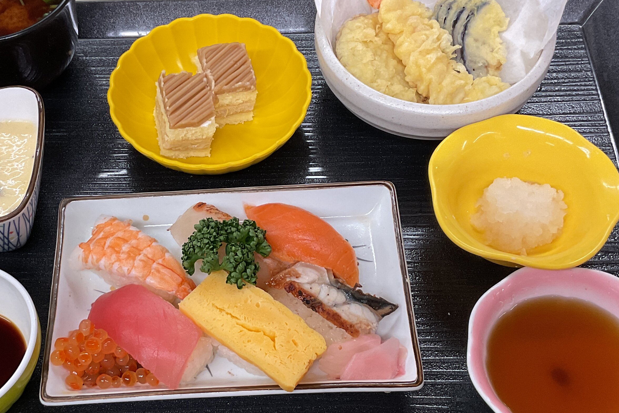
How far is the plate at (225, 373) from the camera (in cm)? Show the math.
Edges: (50, 302), (409, 285)
Physical size ~ 18.0 cm
Size in pixels = sqrt((409 - 50)**2 + (302 - 285)**2) = 359 px
Focal length ~ 890 px
Distance from the camera = focal length * physical size / size in pixels = 890 * 18.0 / 359 = 44.6 cm
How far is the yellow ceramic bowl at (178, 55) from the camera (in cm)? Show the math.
Edges: (107, 93), (311, 93)
Physical size ~ 11.5 cm
Size in pixels = 311 - 107 = 204 px
Distance from the camera = focal length * physical size / size in pixels = 890 * 11.5 / 204 = 50.2 cm
